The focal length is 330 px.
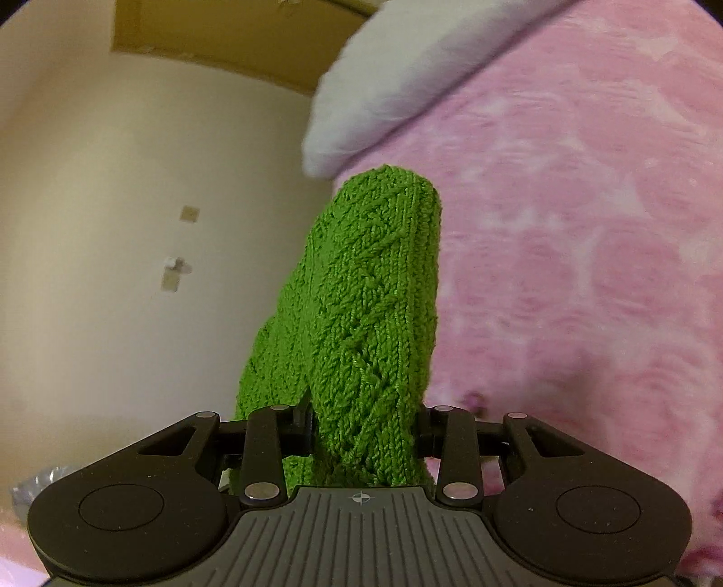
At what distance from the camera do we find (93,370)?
3.945ft

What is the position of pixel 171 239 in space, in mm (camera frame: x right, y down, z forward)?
(-876, -315, 1468)

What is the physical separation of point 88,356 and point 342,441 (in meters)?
1.653

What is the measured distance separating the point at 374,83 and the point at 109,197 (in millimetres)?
1454

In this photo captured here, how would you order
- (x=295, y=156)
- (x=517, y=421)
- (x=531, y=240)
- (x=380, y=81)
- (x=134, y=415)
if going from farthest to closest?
(x=295, y=156) → (x=134, y=415) → (x=380, y=81) → (x=531, y=240) → (x=517, y=421)

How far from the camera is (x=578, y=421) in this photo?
0.288 meters

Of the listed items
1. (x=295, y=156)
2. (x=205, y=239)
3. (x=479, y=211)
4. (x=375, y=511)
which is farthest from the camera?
(x=295, y=156)

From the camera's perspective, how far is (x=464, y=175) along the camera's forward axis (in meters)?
0.517

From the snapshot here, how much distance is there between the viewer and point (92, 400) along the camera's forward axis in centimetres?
117.7

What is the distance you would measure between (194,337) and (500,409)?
1.434 metres

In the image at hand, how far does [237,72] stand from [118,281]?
1380 mm

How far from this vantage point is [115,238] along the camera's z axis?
52.17 inches

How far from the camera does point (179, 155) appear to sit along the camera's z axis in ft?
4.982

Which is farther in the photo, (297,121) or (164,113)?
(297,121)

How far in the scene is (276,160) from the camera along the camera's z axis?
1781 millimetres

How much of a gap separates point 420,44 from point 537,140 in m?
0.321

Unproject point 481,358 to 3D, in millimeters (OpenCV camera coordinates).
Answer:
(183, 76, 432)

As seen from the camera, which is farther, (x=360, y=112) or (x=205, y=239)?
(x=205, y=239)

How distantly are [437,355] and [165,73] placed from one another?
87.30 inches

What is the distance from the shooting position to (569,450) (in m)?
0.063

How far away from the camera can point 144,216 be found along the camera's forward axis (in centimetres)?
140.8

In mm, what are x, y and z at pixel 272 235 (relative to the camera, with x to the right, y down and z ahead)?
(-405, -365, 1725)

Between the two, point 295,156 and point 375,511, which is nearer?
point 375,511
